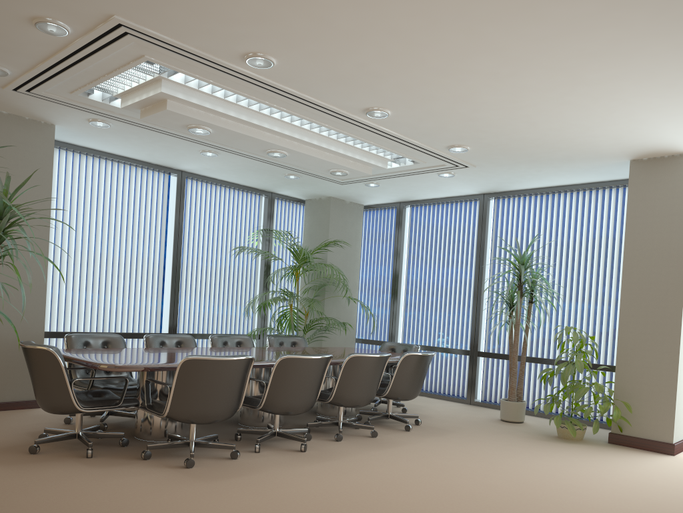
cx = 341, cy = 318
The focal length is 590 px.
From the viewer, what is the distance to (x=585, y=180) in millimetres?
7276

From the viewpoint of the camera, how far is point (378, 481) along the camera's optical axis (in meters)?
4.39

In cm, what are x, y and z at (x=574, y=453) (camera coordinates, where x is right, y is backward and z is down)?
(227, -573, 131)

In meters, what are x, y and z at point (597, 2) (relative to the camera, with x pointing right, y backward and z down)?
(1.41, -3.25, -1.75)

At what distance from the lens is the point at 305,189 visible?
29.3 feet

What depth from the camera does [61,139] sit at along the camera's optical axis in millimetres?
6880

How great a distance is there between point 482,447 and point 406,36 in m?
3.78

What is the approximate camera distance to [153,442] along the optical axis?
5146 millimetres

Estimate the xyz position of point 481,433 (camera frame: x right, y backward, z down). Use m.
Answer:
(1.53, -6.43, 1.25)

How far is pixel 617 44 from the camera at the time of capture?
3.72 m

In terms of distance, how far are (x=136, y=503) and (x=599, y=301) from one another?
6031mm

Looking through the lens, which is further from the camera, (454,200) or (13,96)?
(454,200)

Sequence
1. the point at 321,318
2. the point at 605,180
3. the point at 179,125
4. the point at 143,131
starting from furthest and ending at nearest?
the point at 321,318 > the point at 605,180 > the point at 143,131 > the point at 179,125

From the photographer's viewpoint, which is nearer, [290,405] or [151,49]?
[151,49]

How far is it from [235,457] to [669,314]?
14.9 feet

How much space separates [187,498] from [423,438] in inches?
114

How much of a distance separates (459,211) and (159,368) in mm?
5727

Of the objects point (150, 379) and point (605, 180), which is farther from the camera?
point (605, 180)

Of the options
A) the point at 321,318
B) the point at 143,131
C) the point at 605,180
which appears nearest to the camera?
the point at 143,131

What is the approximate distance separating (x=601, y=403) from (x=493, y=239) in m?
2.66

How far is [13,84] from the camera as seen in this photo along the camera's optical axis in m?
5.09

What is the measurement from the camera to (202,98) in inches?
200

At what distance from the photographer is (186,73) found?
4.61 metres
